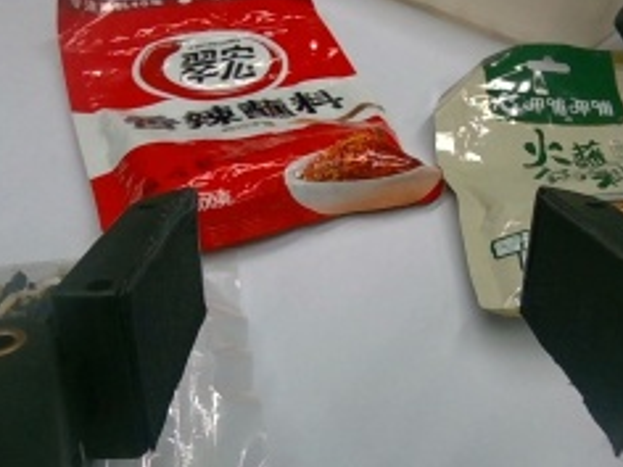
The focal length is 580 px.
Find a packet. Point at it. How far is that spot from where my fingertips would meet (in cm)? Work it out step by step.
Where the fingertips would meet: at (355, 231), depth ≈ 10.8 cm
Packet: at (223, 104), depth ≈ 29.9 cm
Ahead = object depth - fingertip depth = 29.9 - 10.8 = 19.1 cm
Right of the fingertips ≈ -6.1 cm
Down from the fingertips ≈ -7.5 cm
Straight-line distance = √(ahead² + right² + down²) = √(19.1² + (-6.1)² + (-7.5)²) = 21.4 cm
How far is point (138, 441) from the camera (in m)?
0.080
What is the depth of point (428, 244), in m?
0.243
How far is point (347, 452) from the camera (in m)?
0.178
